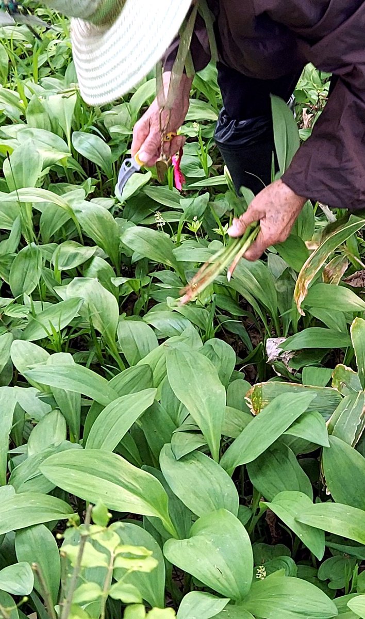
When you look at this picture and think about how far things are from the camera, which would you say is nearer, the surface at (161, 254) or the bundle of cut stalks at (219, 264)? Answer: the bundle of cut stalks at (219, 264)
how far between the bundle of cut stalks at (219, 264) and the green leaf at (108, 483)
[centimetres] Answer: around 37.2 centimetres
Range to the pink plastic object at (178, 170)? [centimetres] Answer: around 156.1 centimetres
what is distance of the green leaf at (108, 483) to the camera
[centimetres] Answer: around 112.4 centimetres
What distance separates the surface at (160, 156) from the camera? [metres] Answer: around 1.522 metres
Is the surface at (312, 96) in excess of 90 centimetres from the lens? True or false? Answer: true
